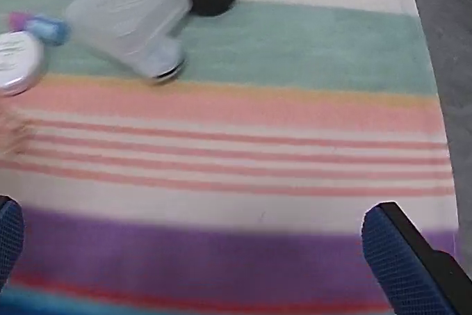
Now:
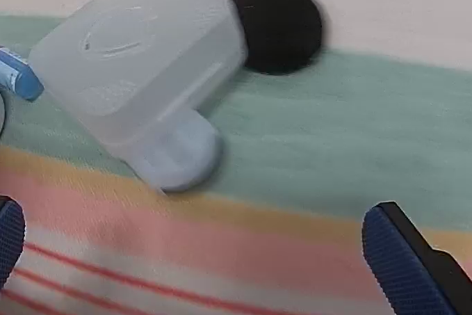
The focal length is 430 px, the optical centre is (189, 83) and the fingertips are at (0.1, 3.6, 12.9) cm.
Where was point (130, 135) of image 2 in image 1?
[134, 49]
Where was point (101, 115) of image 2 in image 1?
[118, 37]
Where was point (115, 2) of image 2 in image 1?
out of view
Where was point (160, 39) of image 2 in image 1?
out of view
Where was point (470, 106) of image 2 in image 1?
[331, 25]
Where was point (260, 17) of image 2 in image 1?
out of view
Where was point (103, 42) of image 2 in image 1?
[109, 3]
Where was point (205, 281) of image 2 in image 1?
[181, 123]
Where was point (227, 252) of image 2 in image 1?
[192, 107]
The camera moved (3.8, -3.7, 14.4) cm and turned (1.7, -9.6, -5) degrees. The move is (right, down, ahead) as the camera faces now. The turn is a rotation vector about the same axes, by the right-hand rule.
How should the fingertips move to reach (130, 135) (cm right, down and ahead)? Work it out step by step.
Match in image 1: (134, 49)
Lens distortion: small
Corrected for the turn = (134, 49) rotated by (-1.7, 9.6, 5) degrees = (209, 61)
Disparity in x = 209 - 130 = 79 px
Pixels from centre = 209 - 189 = 20 px
Depth = (focal length * move right - pixels from centre * move ahead) / disparity = (430 * 3.8 - 20 * 14.4) / 79 = (1634 - 288) / 79 = 1346 / 79 = 17.0 cm
Right of the camera = (x - centre x) * depth / focal length = (130 - 189) * 17.0 / 430 = -2.3 cm
Down from the camera = (y - centre y) * depth / focal length = (135 - 83) * 17.0 / 430 = 2.1 cm
From the fingertips = (right, down, depth) - fingertips = (-2.3, 2.1, 17.0) - (0.1, 3.6, 12.9) = (-2.4, -1.5, 4.1) cm
Between the fingers? no
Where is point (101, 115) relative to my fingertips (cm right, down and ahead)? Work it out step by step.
Match in image 1: (118, 37)
Lens distortion: small
Corrected for the turn = (118, 37) rotated by (-1.7, 9.6, 5) degrees = (194, 48)
Disparity in x = 194 - 101 = 93 px
Pixels from centre = 194 - 189 = 5 px
Depth = (focal length * move right - pixels from centre * move ahead) / disparity = (430 * 3.8 - 5 * 14.4) / 93 = (1634 - 72) / 93 = 1562 / 93 = 16.8 cm
Right of the camera = (x - centre x) * depth / focal length = (101 - 189) * 16.8 / 430 = -3.4 cm
Down from the camera = (y - centre y) * depth / focal length = (115 - 83) * 16.8 / 430 = 1.3 cm
From the fingertips = (right, down, depth) - fingertips = (-3.4, 1.3, 16.8) - (0.1, 3.6, 12.9) = (-3.5, -2.3, 3.9) cm
Between the fingers? no
